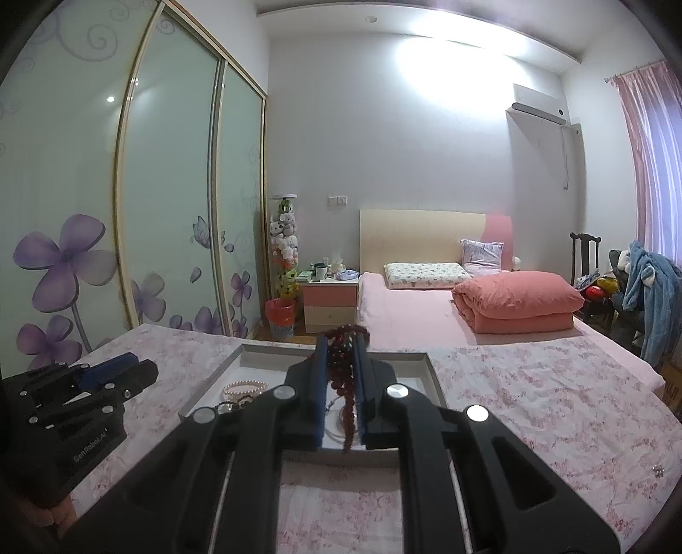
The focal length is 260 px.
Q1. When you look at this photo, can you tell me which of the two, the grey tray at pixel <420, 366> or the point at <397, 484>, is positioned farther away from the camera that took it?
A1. grey tray at pixel <420, 366>

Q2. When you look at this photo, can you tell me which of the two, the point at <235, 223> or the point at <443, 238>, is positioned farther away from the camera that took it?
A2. point at <443, 238>

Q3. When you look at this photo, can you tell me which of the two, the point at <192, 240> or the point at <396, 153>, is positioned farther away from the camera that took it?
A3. point at <396, 153>

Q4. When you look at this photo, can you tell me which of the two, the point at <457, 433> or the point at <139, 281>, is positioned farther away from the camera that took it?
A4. point at <139, 281>

